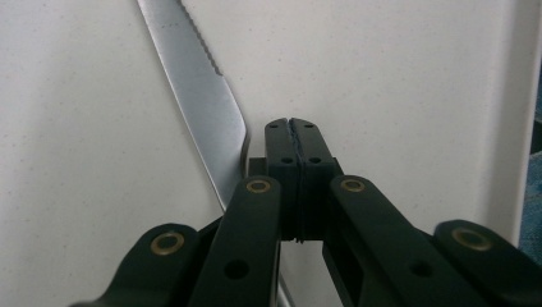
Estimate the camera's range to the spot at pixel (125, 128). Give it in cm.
Close to 10.3 cm.
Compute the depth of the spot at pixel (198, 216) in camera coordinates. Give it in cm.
I'd estimate 10.3 cm.
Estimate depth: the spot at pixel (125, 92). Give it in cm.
Looks like 10.4 cm.
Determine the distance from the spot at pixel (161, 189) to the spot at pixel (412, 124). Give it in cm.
Best guess: 10.7 cm.
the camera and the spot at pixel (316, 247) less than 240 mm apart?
Yes
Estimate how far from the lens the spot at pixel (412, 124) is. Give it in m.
The spot at pixel (412, 124) sits about 0.120 m away.
